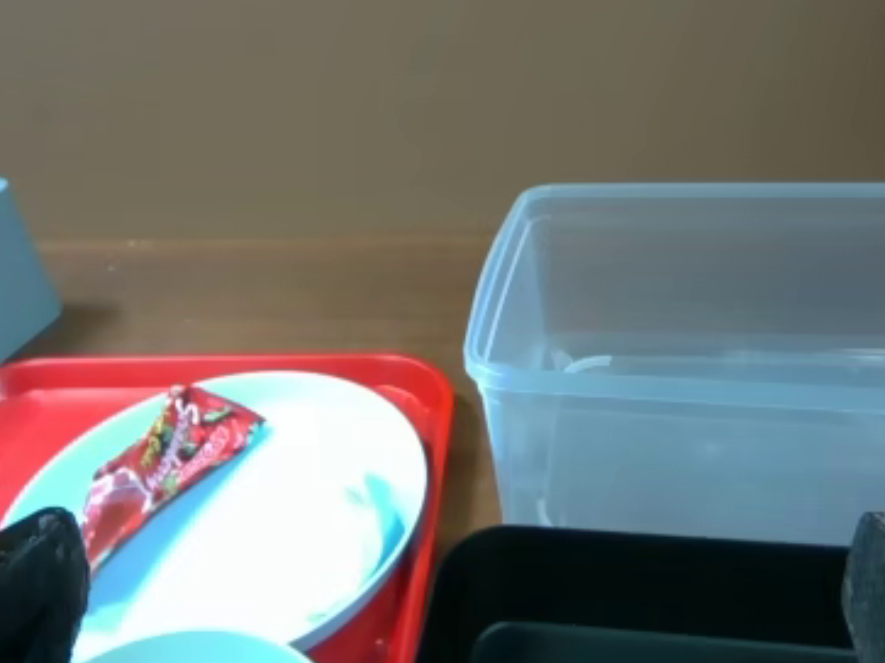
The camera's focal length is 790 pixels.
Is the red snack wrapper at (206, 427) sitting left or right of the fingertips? Left
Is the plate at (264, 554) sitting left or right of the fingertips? Left
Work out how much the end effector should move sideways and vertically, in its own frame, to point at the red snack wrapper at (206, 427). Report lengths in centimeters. 13.4 cm to the left; 17.4 cm down
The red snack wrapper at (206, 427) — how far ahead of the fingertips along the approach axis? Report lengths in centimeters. Around 25.8 cm
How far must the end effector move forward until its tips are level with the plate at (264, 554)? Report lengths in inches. Around 7.1 in
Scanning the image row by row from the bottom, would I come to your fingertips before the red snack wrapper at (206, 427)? Yes
